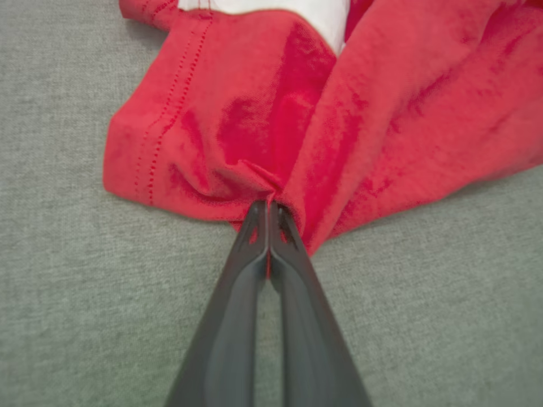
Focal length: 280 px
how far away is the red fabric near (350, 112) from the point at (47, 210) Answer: Roughly 11.5 cm.
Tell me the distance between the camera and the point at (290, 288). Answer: Roughly 7.0 cm.
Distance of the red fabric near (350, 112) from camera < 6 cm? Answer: No.
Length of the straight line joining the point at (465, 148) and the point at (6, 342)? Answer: Roughly 19.1 cm.
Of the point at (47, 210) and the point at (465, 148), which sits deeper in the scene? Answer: The point at (465, 148).
